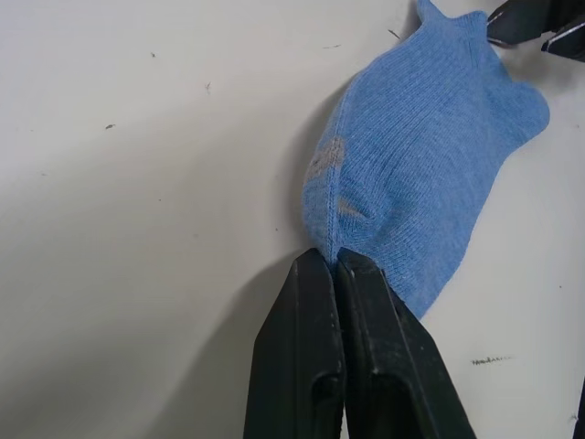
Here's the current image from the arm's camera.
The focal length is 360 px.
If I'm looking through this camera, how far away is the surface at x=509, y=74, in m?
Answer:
Looks like 0.220 m.
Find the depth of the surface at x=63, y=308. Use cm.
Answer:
I'd say 7.9 cm.
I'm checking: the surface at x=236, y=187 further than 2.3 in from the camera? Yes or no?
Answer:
yes
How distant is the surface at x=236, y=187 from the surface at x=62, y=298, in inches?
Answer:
Somewhere around 2.0 in.
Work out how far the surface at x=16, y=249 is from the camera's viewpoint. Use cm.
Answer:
Close to 7.8 cm.
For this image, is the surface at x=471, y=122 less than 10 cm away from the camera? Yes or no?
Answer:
no
